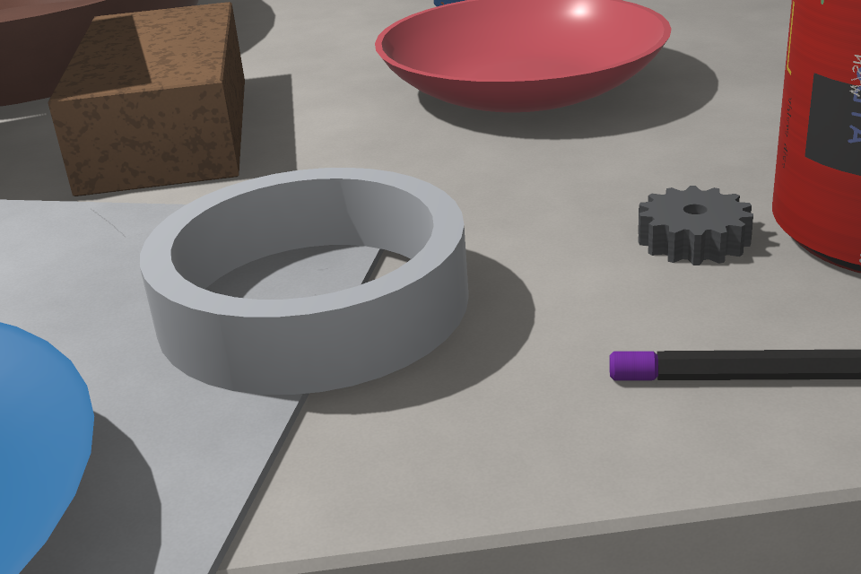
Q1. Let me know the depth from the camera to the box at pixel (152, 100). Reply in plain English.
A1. The box at pixel (152, 100) lies at roughly 39.4 centimetres from the camera.

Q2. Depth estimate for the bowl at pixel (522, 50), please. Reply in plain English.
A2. Seen from the camera, the bowl at pixel (522, 50) lies at a depth of 50.8 centimetres.

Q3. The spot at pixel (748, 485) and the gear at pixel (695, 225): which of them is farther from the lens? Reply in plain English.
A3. Between the spot at pixel (748, 485) and the gear at pixel (695, 225), the greater distance from the camera belongs to the gear at pixel (695, 225).

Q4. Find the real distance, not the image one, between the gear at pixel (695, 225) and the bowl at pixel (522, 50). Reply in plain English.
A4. distance from the gear at pixel (695, 225) to the bowl at pixel (522, 50) is roughly 20.8 centimetres

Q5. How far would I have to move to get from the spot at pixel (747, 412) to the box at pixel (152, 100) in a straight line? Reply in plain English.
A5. From the spot at pixel (747, 412) to the box at pixel (152, 100) it is 24.7 centimetres.

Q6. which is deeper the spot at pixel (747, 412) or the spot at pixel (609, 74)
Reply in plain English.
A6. Comparing the spot at pixel (609, 74) and the spot at pixel (747, 412), the more distant object is the spot at pixel (609, 74).

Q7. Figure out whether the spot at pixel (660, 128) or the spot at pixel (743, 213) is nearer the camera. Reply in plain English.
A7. Of the spot at pixel (743, 213) and the spot at pixel (660, 128), the shallower in depth is the spot at pixel (743, 213).

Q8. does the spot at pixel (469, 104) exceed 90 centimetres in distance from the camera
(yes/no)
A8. No.

